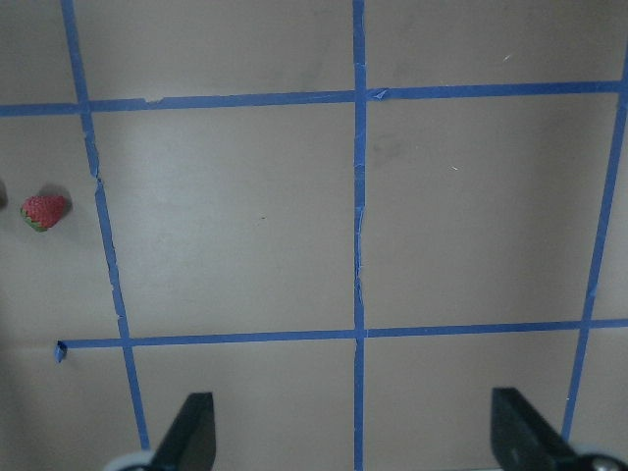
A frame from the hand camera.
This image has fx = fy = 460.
What's the camera depth reading for the spot at (485, 50)? Tell me briefly.
Answer:
Roughly 15.3 inches.
Give the 3D distance separating the spot at (351, 179) and the spot at (601, 390). Answer in a sentence.
Answer:
My estimate is 14.5 inches.
Say whether the spot at (175, 202) is located less than 24 inches from the camera that shot this. True or false?
Answer:
True
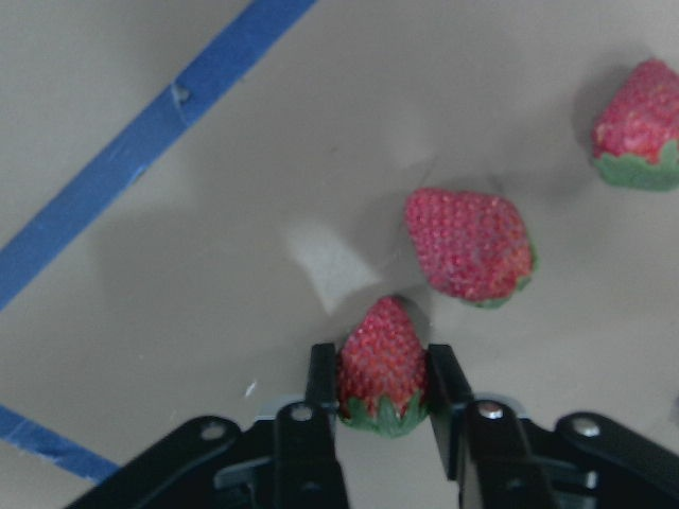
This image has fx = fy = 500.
What's the camera depth reading for the spot at (598, 230)? Tell me briefly.
Answer:
Roughly 6.7 inches.
Give the 3D distance separating the spot at (598, 230) and the spot at (129, 195). Answer in a sentence.
Answer:
My estimate is 5.8 inches.
Say whether the spot at (441, 30) is located less than 3 inches from the camera that shot this. True or false?
Answer:
False
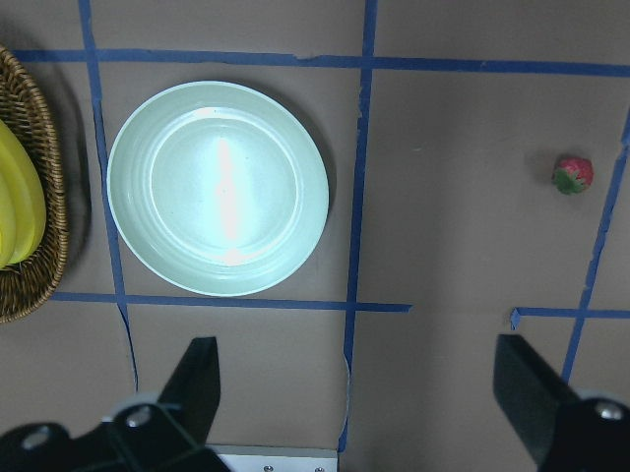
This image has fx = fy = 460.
What's the camera depth reading for the spot at (585, 166)? Tell me briefly.
Answer:
Roughly 15.7 inches.
Give the 3D distance separating the spot at (379, 379) and the spot at (585, 166). Answer in a sentence.
Answer:
My estimate is 11.6 inches.
Say whether the spot at (37, 413) is located less than 40 inches from the camera that shot this. True or false?
Answer:
True
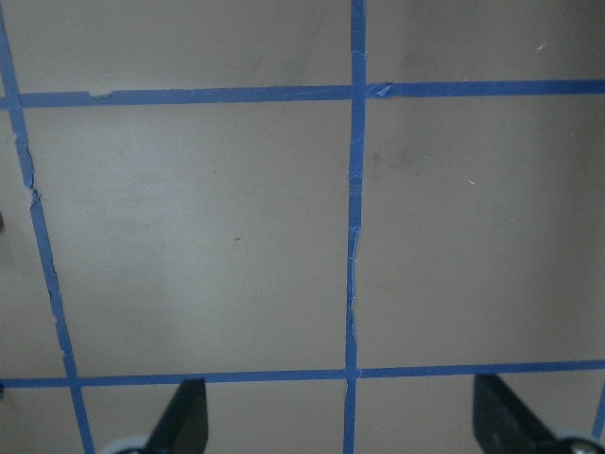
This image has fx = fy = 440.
What's the camera depth reading for the spot at (391, 194)? Tell me briefly.
Answer:
Roughly 13.2 inches.
Give the 3D distance separating the spot at (382, 423) and the spot at (86, 331). Answer in a sentence.
Answer:
My estimate is 10.8 inches.
Say whether the spot at (289, 373) is located less than 7.5 inches from the camera that shot this. True or false?
Answer:
False
